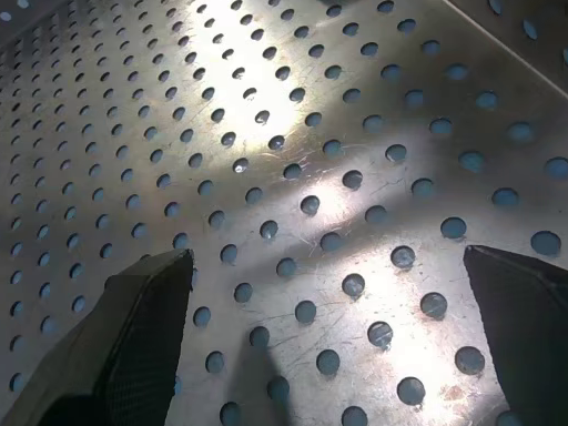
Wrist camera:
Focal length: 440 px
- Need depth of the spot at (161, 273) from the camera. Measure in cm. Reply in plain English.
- Depth: 8.3cm.
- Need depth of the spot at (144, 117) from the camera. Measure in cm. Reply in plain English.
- Depth: 22.2cm.
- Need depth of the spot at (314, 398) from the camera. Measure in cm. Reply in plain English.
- Depth: 12.7cm.
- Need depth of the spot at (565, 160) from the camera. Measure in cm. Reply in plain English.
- Depth: 13.7cm.
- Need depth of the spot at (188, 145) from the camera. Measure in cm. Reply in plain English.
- Depth: 20.0cm.
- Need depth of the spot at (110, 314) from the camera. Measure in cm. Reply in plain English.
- Depth: 6.9cm.
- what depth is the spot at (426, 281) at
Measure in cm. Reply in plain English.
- Somewhere near 13.3cm.
